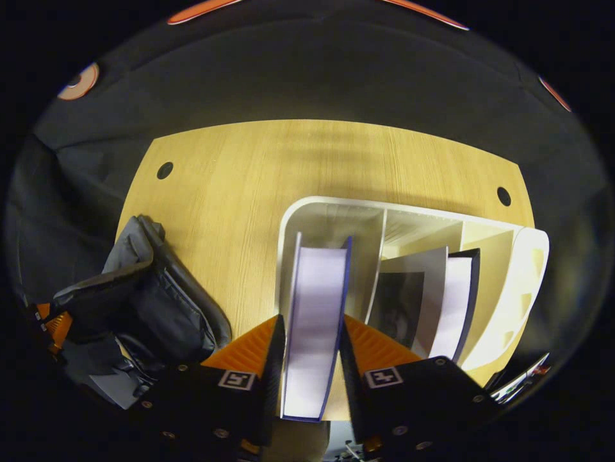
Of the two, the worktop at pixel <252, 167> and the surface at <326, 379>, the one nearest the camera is the surface at <326, 379>.
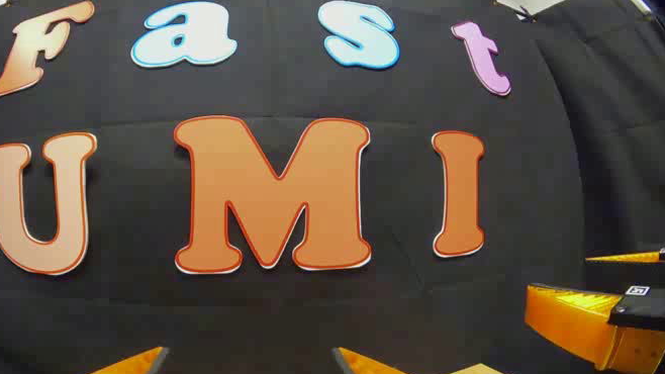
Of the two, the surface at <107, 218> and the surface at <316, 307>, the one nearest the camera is the surface at <107, 218>.
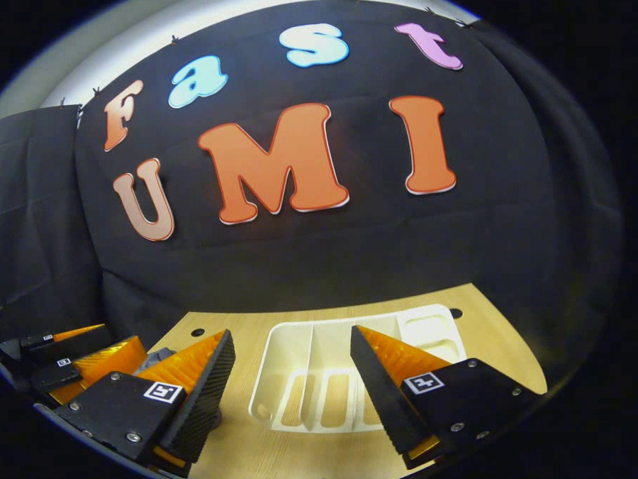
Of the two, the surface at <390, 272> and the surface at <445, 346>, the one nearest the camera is the surface at <445, 346>.
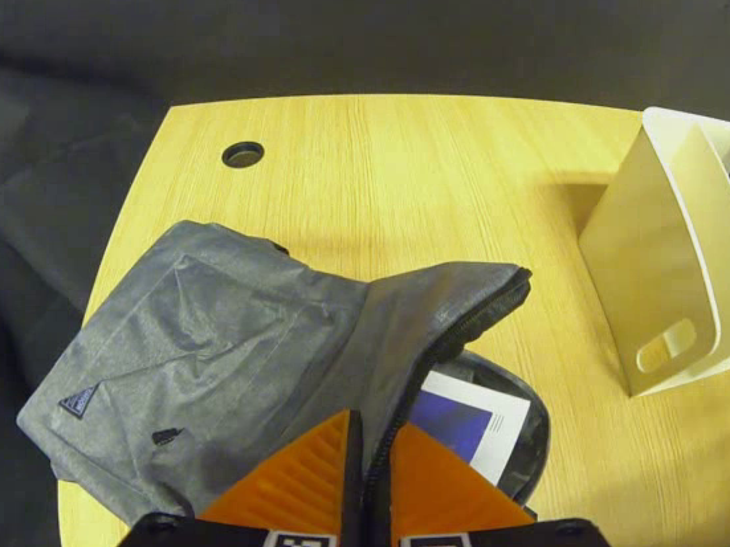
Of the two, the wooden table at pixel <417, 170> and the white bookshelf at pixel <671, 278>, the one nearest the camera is the white bookshelf.
